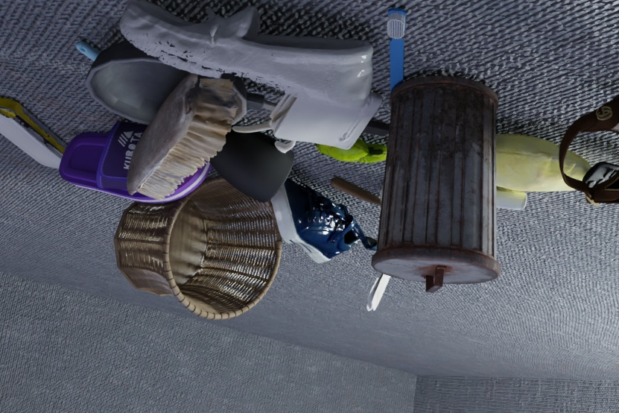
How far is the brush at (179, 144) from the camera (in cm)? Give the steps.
Opposite edges: (225, 79), (145, 196)
True size across the line of sight ≈ 16.0 cm
Apparent size = √((225 - 145)² + (196 - 79)²) = 142 px
Focal length ≈ 680 px
Distance from the camera = focal length × true size / apparent size = 680 × 16.0 / 142 = 76.6 cm
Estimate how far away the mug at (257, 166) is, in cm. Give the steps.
Opposite edges: (225, 138), (287, 177)
True size across the line of sight ≈ 9.8 cm
Apparent size = √((287 - 225)² + (177 - 138)²) = 73 px
Distance from the camera = focal length × true size / apparent size = 680 × 9.8 / 73 = 91.3 cm
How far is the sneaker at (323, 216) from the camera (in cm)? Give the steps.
Opposite edges: (280, 187), (374, 249)
True size across the line of sight ≈ 18.4 cm
Apparent size = √((374 - 280)² + (249 - 187)²) = 113 px
Distance from the camera = focal length × true size / apparent size = 680 × 18.4 / 113 = 110.7 cm
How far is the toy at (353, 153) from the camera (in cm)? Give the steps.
Opposite edges: (317, 149), (386, 149)
True size across the line of sight ≈ 9.1 cm
Apparent size = 386 - 317 = 69 px
Distance from the camera = focal length × true size / apparent size = 680 × 9.1 / 69 = 89.7 cm
